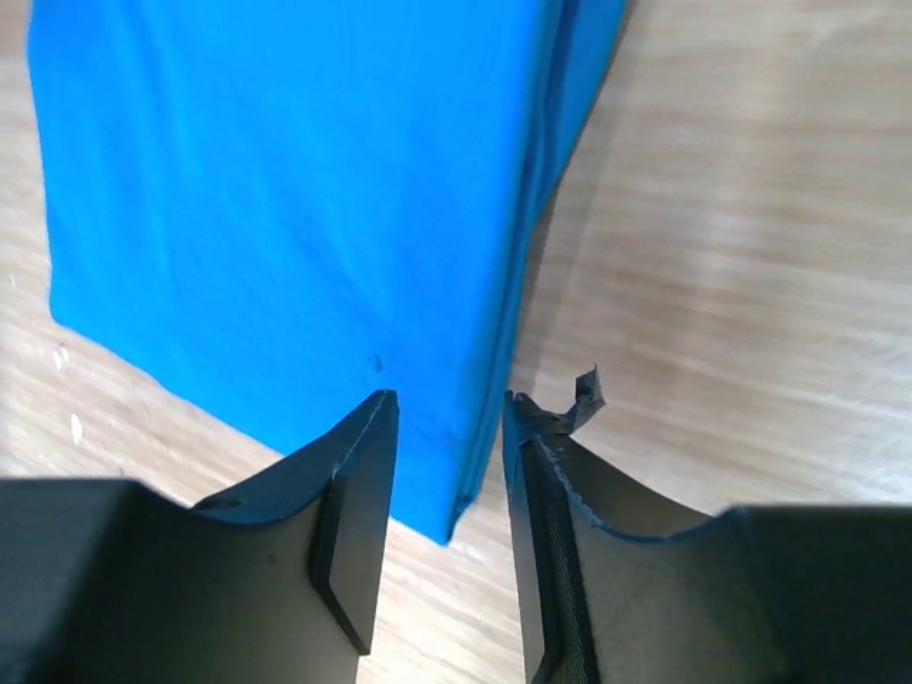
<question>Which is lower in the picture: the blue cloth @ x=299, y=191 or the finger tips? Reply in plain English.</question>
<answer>The finger tips are lower in the picture.</answer>
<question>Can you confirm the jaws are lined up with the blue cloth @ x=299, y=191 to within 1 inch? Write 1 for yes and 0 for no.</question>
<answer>0</answer>
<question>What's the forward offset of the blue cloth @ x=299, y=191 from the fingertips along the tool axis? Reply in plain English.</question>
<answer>Depth-wise, along the approach, the blue cloth @ x=299, y=191 lies in front of the fingers by 3.1 inches.</answer>
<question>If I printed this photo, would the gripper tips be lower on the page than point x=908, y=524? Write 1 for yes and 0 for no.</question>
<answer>0.</answer>
